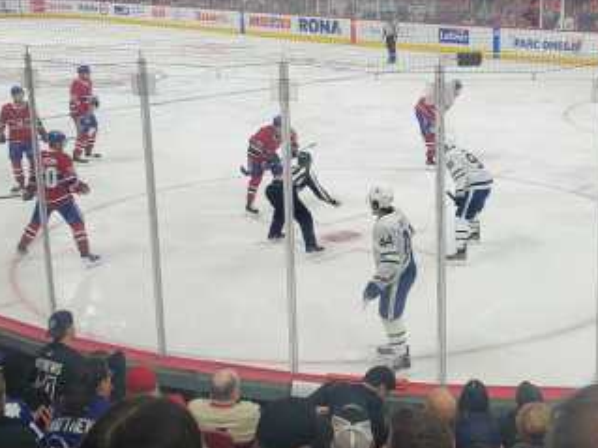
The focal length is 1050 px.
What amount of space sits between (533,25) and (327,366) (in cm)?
1689

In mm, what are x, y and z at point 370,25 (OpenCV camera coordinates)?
(1839, -5132, 26838)

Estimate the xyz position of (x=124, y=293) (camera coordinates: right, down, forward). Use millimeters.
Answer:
(-1482, 585, 9133)

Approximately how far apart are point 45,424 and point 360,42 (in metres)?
22.7

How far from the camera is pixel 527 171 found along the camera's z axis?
13.2m

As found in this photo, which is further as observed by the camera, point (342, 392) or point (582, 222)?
point (582, 222)

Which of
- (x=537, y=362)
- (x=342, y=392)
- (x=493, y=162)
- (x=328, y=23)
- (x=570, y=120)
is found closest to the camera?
(x=342, y=392)

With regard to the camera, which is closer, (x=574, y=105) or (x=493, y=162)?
(x=493, y=162)

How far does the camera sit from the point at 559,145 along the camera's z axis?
14.6 metres

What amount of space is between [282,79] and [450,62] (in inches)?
712

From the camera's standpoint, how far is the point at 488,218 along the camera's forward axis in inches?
436

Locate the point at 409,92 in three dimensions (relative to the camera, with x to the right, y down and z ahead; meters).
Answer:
(2.09, -2.48, 19.71)

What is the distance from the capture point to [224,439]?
14.3ft

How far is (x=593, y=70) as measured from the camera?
19.1 m

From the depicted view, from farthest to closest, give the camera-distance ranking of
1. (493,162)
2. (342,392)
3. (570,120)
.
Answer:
(570,120) → (493,162) → (342,392)

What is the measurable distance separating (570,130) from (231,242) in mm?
7240

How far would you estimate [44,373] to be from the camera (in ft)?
18.8

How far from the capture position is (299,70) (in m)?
23.4

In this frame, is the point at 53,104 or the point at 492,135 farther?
the point at 53,104

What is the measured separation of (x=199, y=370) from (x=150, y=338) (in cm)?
109

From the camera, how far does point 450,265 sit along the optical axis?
9.54 m

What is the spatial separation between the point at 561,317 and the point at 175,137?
28.4ft

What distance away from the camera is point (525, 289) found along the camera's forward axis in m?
8.84
